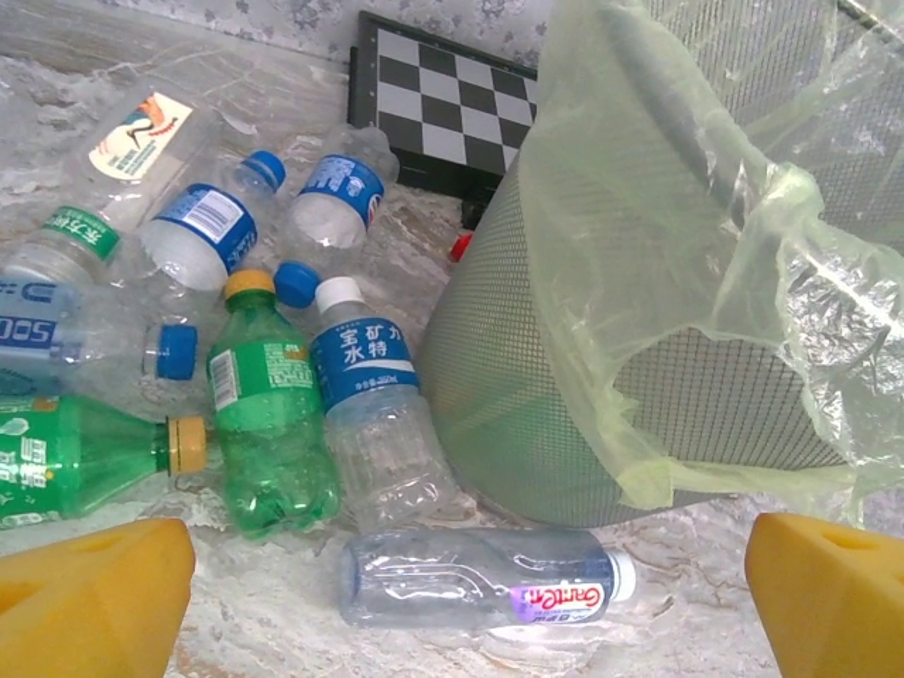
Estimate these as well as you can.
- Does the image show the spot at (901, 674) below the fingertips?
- Yes.
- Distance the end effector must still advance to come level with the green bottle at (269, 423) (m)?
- About 0.18 m, forward only.
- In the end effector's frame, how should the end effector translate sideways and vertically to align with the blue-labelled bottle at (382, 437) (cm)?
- Go 5 cm to the left and 11 cm down.
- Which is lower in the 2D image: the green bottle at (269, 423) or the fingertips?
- In the 2D image, the fingertips appear lower than the green bottle at (269, 423).
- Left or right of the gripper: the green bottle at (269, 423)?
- Confirmed: left.
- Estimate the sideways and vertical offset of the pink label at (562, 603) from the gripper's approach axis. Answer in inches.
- In the end effector's frame, pointing the fingers straight at the pink label at (562, 603) calls for a shift of 2 in to the right and 8 in down.
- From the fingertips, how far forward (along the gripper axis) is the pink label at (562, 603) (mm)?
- 151 mm forward.
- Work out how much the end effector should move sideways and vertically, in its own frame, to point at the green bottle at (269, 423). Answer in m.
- In the tool frame, pointing the fingers straight at the green bottle at (269, 423) calls for a shift of 0.10 m to the left and 0.10 m down.
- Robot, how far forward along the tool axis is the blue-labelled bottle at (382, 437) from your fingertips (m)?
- About 0.19 m along the axis.
